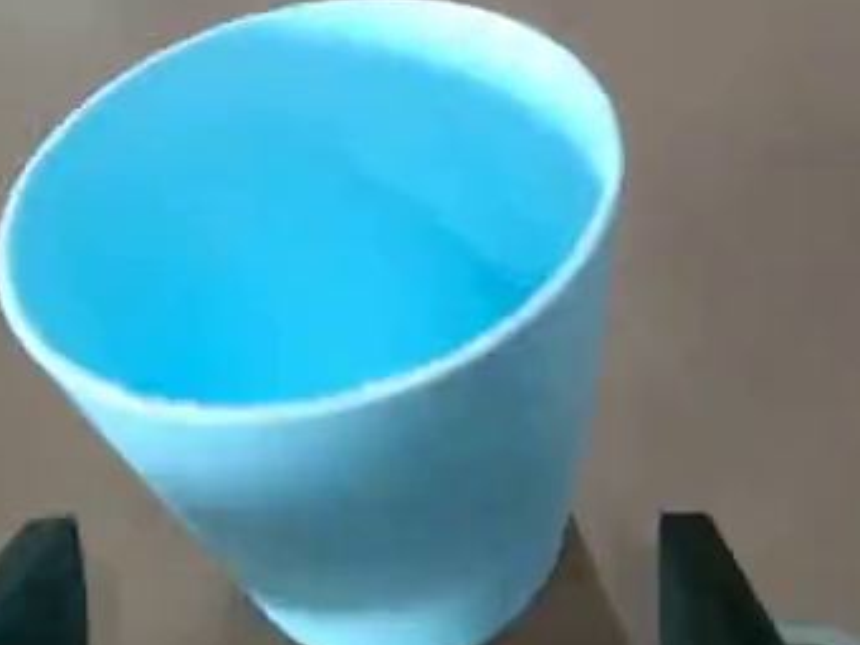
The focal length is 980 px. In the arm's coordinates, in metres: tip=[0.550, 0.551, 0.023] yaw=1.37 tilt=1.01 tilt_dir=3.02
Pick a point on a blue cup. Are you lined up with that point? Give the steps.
Blue cup: pixel (304, 256)
Where the gripper would land, going straight down: (396, 578)
Error right in the image ≈ -0.008 m
Error up in the image ≈ 0.031 m
Image right, in the arm's axes = (cos(yaw), sin(yaw)) = (cos(1.37), sin(1.37)) = (0.199, 0.980)
Image up, in the arm's axes = (-sin(yaw), cos(yaw)) = (-0.980, 0.199)
Move = error right × image right + error up × image up = -0.008 × (0.199, 0.980) + 0.031 × (-0.980, 0.199) = (-0.032, -0.002) m
Target = tip + move = (0.550, 0.551) + (-0.032, -0.002) = (0.518, 0.549) m
Length of the move = √((-0.032)² + (-0.002)²) = 0.032 m
Lined up (within 0.02 m)? 0.032 ≥ 0.02, so no
